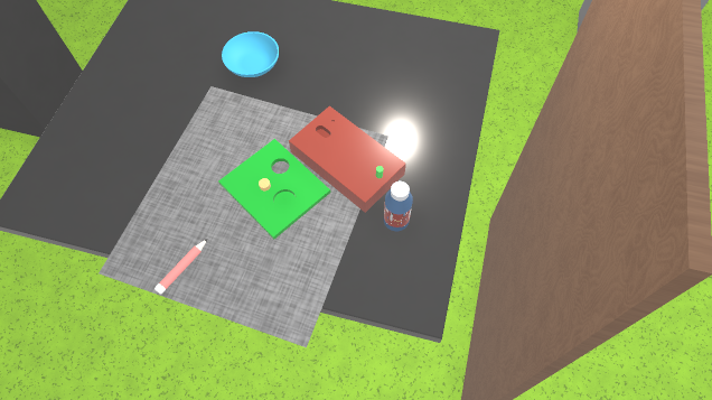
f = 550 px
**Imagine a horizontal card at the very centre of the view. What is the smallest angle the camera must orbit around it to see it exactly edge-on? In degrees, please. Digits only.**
62

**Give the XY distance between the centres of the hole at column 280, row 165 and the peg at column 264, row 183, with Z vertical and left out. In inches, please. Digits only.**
2

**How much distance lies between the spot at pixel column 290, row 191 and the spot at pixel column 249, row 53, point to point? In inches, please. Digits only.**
14

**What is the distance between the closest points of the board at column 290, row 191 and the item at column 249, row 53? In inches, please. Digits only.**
6

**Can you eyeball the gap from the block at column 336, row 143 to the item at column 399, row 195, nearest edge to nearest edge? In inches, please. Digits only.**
1

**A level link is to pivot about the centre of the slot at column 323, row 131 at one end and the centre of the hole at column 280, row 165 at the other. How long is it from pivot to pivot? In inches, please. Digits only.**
4

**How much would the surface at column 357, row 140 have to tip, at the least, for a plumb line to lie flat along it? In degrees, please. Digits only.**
90

